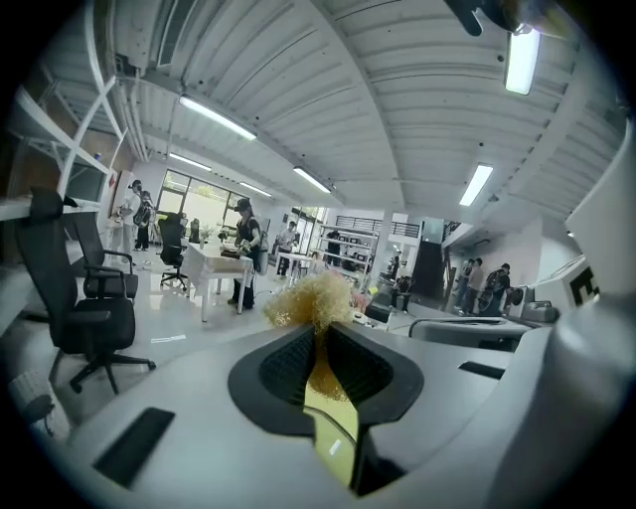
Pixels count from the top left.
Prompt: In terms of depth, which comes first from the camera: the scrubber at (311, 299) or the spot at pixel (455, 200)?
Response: The scrubber at (311, 299).

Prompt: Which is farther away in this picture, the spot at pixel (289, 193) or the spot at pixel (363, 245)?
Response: The spot at pixel (289, 193).

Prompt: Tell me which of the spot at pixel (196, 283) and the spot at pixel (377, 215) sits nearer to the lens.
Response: The spot at pixel (196, 283).

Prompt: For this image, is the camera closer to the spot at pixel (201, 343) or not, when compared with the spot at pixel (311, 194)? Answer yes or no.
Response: Yes.

